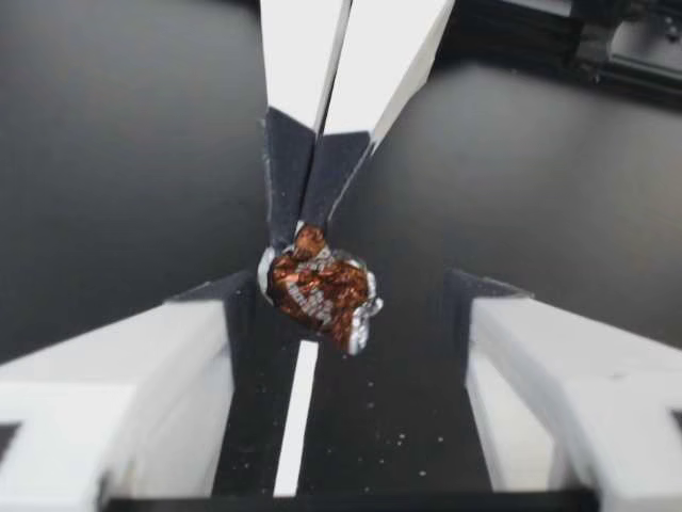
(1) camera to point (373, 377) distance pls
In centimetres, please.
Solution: 33.6
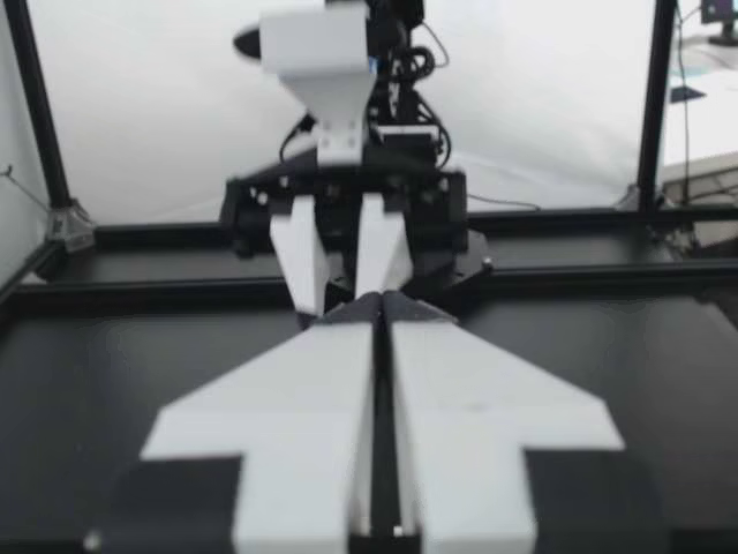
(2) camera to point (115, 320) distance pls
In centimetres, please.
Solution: 76.7
